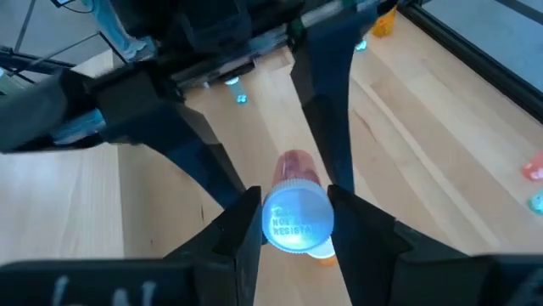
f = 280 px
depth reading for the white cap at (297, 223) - 10.4 centimetres
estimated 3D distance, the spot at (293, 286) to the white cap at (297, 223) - 27.8 centimetres
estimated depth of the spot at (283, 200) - 10.2 centimetres
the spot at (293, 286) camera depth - 34.2 centimetres
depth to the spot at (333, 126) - 12.4 centimetres
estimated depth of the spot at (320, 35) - 10.9 centimetres
